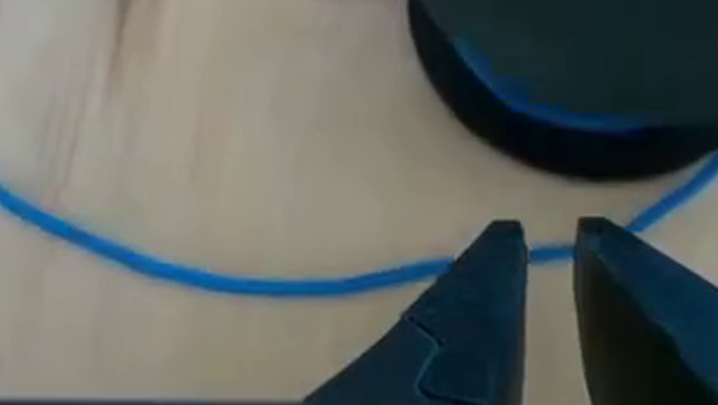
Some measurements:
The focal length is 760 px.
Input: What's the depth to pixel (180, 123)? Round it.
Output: 13 centimetres.
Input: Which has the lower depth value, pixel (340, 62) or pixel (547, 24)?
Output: Pixel (547, 24) is closest.
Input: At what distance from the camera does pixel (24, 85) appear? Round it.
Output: Pixel (24, 85) sits about 14 centimetres away.
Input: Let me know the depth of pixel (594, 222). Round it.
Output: Close to 10 centimetres.
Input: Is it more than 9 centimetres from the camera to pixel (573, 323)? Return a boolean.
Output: True
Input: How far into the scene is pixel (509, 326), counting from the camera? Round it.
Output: Roughly 7 centimetres.
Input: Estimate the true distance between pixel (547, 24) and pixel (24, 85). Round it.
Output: Somewhere around 9 centimetres.
